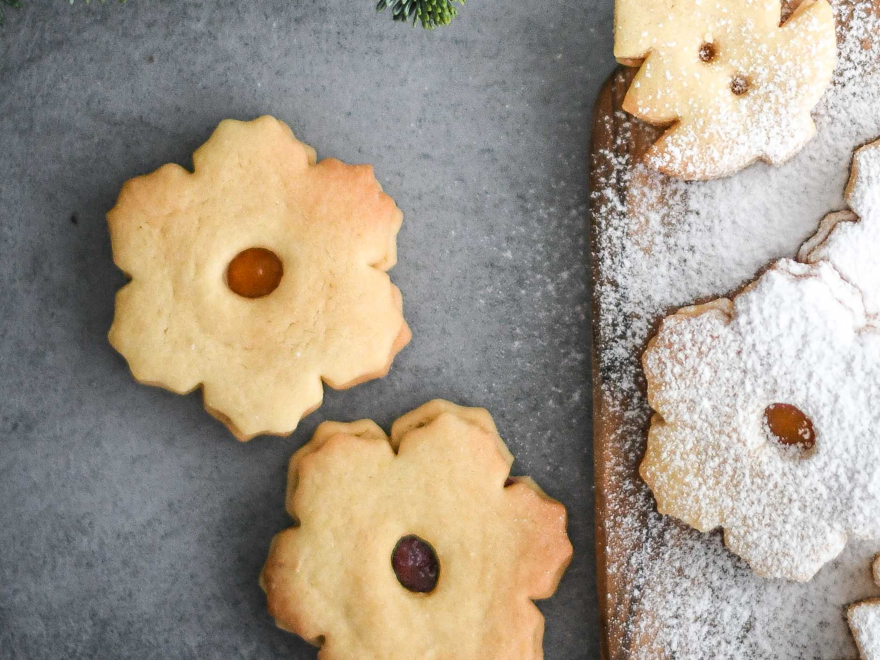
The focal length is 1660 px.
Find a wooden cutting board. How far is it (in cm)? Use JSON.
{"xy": [700, 243], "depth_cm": 33.9}
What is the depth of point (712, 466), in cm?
32.9
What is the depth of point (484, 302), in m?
0.347
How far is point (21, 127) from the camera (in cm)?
34.6
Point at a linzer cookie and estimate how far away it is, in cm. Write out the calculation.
Position in the image: (257, 279)
Opposite edges: (155, 173), (359, 380)
Size in the image = sqrt((359 - 155)^2 + (380 - 173)^2) = 291 px
Actual size: about 5.8 cm
Distance from the camera = focal length * actual size / size in the image = 1660 * 5.8 / 291 = 33.1 cm
